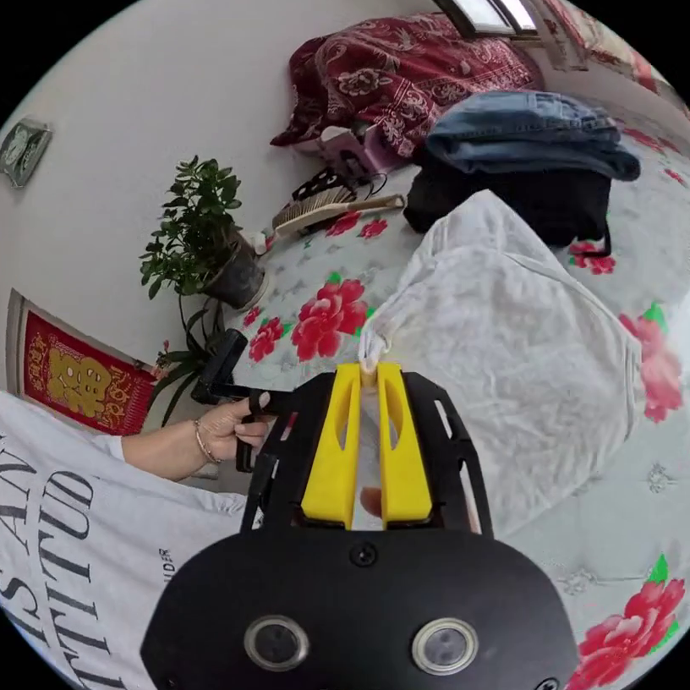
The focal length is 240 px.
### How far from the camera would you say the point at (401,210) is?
approximately 556 millimetres

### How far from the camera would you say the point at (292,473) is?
approximately 65 millimetres

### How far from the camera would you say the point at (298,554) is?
approximately 39 millimetres

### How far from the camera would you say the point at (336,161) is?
approximately 781 millimetres

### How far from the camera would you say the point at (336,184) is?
approximately 718 millimetres

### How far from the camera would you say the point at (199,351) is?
approximately 1023 millimetres

